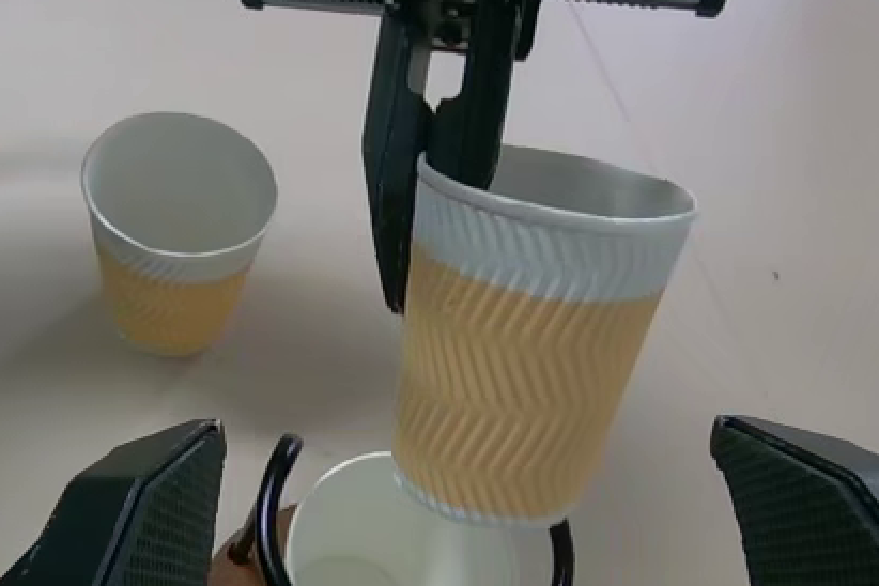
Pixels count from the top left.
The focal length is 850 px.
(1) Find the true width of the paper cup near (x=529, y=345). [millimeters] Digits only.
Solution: 58
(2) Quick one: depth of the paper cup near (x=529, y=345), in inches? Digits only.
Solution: 7.7
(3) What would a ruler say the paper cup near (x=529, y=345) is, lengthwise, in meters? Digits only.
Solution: 0.099
